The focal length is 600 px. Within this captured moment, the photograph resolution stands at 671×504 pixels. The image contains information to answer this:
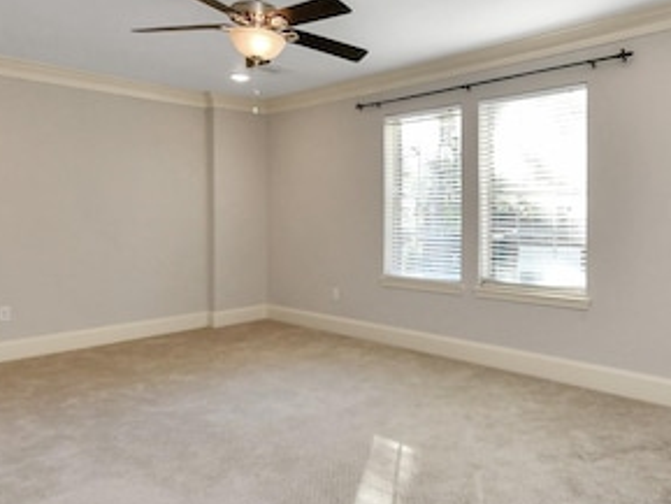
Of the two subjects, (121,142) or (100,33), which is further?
(121,142)

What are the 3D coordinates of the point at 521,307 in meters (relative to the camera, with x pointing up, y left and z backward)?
(-0.41, -1.42, -4.37)

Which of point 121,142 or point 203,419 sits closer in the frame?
point 203,419

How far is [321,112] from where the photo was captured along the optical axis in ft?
20.0

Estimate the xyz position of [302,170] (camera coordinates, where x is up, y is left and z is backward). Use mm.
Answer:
(875, 291, -6389)

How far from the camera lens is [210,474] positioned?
9.88ft

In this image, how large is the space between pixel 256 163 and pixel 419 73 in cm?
243

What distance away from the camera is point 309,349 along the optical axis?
17.8 ft

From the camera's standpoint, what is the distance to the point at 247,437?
3.44 m

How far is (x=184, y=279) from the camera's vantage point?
254 inches

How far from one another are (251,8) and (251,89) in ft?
10.5

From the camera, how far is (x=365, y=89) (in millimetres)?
5548

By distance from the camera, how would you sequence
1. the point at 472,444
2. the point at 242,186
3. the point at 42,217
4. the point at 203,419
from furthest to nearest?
the point at 242,186, the point at 42,217, the point at 203,419, the point at 472,444

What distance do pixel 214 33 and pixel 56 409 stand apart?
8.51 feet

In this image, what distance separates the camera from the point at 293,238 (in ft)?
21.6

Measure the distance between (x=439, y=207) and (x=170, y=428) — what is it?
8.76ft

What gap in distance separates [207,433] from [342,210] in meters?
2.90

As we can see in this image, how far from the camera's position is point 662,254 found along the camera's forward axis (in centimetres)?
347

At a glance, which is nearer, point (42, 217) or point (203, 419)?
point (203, 419)

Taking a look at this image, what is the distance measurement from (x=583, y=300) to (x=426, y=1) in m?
2.22

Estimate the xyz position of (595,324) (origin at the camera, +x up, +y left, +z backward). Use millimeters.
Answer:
(-484, -1776, -3867)

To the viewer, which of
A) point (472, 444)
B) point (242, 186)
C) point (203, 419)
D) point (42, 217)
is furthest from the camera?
point (242, 186)

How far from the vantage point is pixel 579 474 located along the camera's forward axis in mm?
2717
